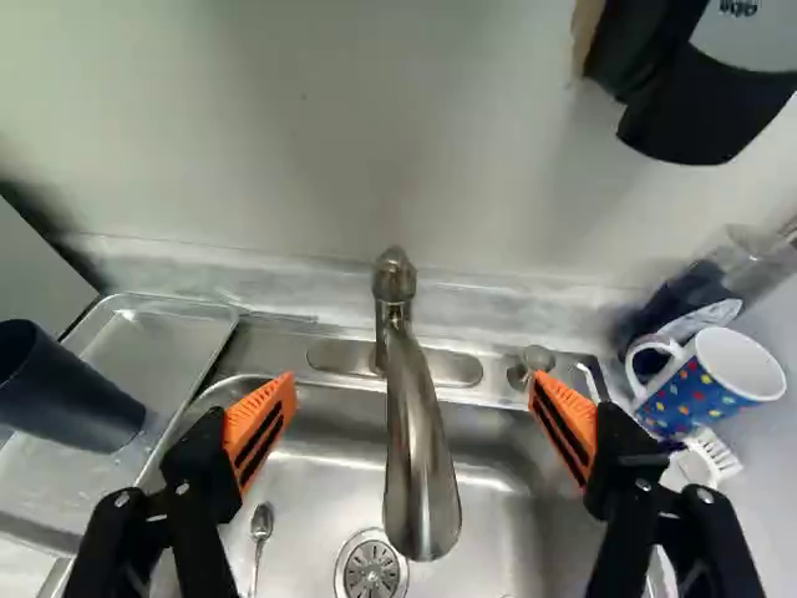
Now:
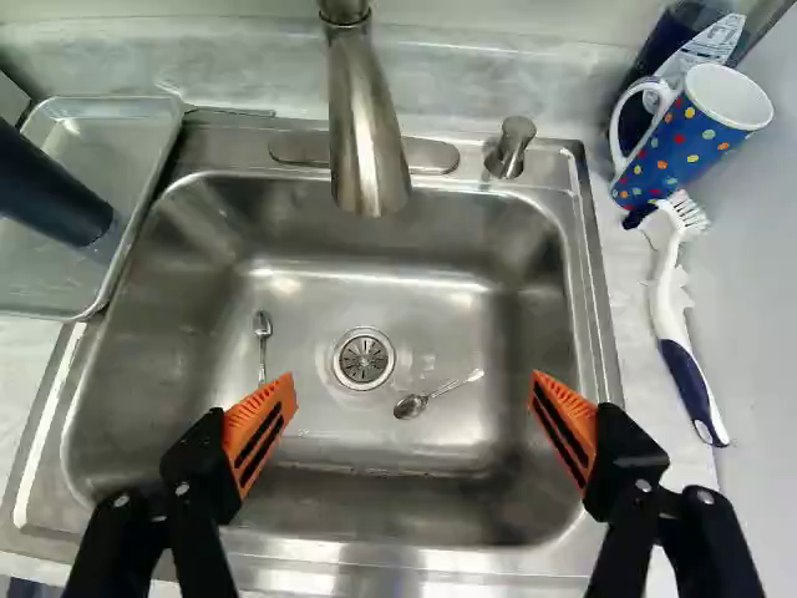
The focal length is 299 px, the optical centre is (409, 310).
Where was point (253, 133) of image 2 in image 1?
[295, 338]
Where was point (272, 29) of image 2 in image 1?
[326, 267]
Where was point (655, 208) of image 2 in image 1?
[685, 447]
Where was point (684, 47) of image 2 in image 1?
[687, 316]
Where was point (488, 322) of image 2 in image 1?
[518, 530]
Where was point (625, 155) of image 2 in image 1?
[643, 383]
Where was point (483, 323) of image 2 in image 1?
[511, 533]
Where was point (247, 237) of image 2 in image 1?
hidden
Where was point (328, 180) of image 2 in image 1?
[358, 388]
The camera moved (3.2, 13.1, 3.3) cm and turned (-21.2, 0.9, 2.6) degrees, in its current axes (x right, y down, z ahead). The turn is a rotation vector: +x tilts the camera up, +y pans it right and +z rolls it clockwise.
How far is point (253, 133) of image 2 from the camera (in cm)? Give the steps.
Same point in image 1: (295, 338)
Lens distortion: small
With the camera's turn undone = (295, 338) rotated by (21.2, -0.9, -2.6) degrees = (285, 231)
Shift in y = 231 - 133 = 98 px
Pixels from centre = 231 - 310 = -79 px
Depth = (focal length * move down - pixels from centre * move ahead) / shift = (299 * 13.1 - (-79) * 3.3) / 98 = (3916.9 - (-260.7)) / 98 = 4177.6 / 98 = 42.6 cm
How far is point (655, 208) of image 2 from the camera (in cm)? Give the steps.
Same point in image 1: (685, 447)
Lens distortion: small
With the camera's turn undone = (685, 447) rotated by (21.2, -0.9, -2.6) degrees = (657, 316)
Shift in y = 316 - 208 = 108 px
Pixels from centre = 316 - 310 = 6 px
Depth = (focal length * move down - pixels from centre * move ahead) / shift = (299 * 13.1 - 6 * 3.3) / 108 = (3916.9 - 19.8) / 108 = 3897.1 / 108 = 36.1 cm
